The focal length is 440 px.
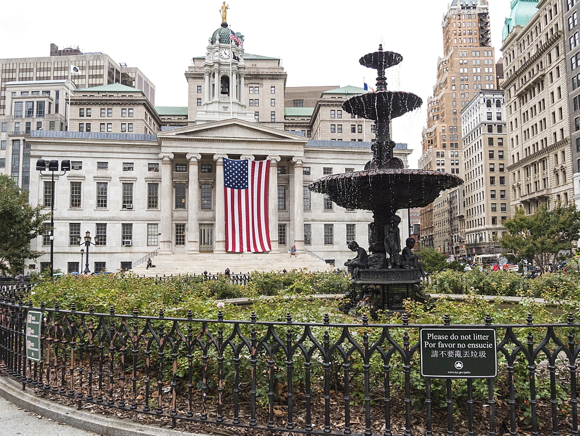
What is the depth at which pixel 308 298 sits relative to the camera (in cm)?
874

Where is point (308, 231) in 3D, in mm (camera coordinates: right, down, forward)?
(2439, 1858, 58500)

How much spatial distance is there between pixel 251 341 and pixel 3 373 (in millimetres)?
5292

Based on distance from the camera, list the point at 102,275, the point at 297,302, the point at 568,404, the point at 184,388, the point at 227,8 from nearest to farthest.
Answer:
the point at 568,404, the point at 184,388, the point at 297,302, the point at 102,275, the point at 227,8

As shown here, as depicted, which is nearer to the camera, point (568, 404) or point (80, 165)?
point (568, 404)

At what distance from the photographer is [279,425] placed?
498cm

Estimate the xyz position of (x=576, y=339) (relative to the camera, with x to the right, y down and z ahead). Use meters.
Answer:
(4.21, 1.79, 6.43)

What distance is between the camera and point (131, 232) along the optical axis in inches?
2168

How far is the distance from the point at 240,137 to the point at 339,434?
51.8 m

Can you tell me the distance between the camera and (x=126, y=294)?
9.75m

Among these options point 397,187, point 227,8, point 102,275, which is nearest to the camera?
point 397,187

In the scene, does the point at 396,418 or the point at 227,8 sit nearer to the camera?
the point at 396,418

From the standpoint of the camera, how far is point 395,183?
1212cm

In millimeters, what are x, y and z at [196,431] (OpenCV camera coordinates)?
(-1061, 2432, 4992)

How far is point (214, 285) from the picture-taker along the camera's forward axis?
20000 millimetres

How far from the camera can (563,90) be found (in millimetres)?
57531

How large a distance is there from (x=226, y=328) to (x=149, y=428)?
164 cm

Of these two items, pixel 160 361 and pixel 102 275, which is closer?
pixel 160 361

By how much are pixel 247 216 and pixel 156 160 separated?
16.8 metres

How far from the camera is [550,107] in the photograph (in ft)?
202

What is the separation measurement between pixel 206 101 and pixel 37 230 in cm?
3102

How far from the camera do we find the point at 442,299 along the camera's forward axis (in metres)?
10.4

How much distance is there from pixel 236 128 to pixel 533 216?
35185 mm
